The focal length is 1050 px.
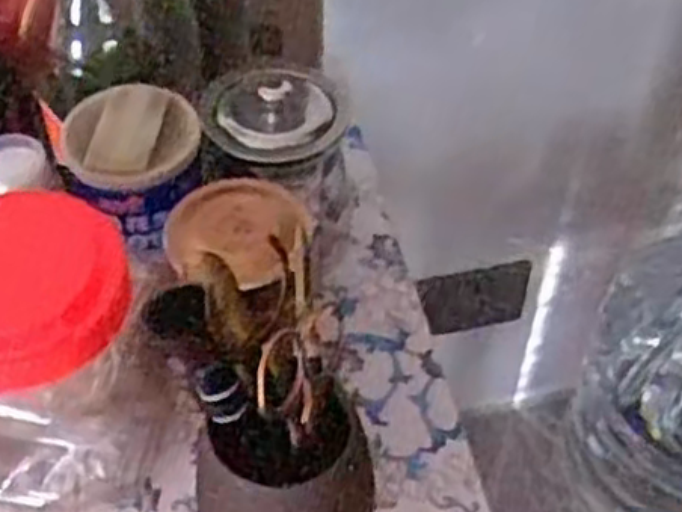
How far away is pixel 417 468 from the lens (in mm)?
521

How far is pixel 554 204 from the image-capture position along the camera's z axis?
3.268ft

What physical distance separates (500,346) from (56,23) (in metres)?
0.71

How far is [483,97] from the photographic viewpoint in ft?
2.91

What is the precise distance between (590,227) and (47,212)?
26.35 inches

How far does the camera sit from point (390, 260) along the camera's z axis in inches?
24.30

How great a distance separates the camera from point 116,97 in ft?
1.61

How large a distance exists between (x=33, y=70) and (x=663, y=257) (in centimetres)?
51.9

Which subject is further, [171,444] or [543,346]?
[543,346]

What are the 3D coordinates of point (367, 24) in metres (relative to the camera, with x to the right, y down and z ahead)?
(0.020, -0.174, 0.795)

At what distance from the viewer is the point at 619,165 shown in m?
0.96

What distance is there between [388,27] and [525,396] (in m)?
0.52

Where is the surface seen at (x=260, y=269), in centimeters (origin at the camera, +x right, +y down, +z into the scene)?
(-3.5, 0.6, 45.1)

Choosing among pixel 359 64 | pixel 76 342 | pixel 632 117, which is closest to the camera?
pixel 76 342

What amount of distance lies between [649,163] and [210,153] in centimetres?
56.7

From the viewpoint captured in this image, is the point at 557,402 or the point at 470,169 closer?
the point at 470,169

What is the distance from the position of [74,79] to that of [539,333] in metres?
0.68

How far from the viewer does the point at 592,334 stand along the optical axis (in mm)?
1105

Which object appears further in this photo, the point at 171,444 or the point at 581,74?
the point at 581,74

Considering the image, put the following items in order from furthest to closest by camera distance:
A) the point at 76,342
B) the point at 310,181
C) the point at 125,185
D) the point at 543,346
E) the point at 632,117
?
1. the point at 543,346
2. the point at 632,117
3. the point at 310,181
4. the point at 125,185
5. the point at 76,342

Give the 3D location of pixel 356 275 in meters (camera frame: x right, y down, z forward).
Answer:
(0.009, 0.011, 0.605)

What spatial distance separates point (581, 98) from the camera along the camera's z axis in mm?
898

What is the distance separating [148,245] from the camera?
0.51 m
